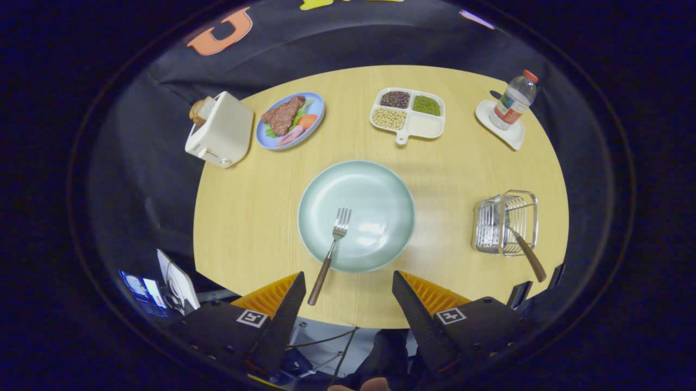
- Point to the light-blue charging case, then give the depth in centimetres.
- Not in frame.
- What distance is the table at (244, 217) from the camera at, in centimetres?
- 35.4 cm.
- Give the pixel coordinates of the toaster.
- (220, 130)
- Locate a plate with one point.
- (380, 184)
